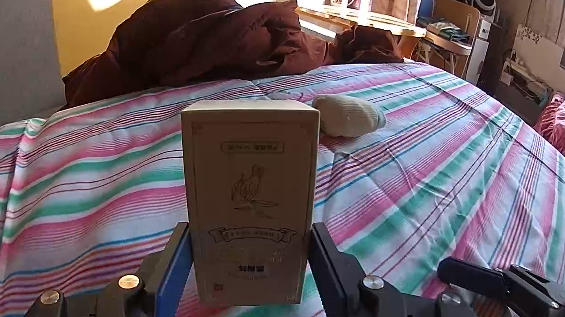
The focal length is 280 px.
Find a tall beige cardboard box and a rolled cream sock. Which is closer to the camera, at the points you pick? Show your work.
Tall beige cardboard box: pixel (251, 191), depth ≈ 10.3 cm
Rolled cream sock: pixel (349, 115), depth ≈ 27.0 cm
Depths: 10.3 < 27.0
Closer to the camera: tall beige cardboard box
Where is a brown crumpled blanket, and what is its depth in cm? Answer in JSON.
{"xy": [202, 33], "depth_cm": 32.3}
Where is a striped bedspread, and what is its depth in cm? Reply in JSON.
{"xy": [414, 182], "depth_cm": 23.5}
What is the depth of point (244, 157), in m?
0.10
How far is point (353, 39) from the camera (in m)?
0.54
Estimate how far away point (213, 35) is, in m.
0.32
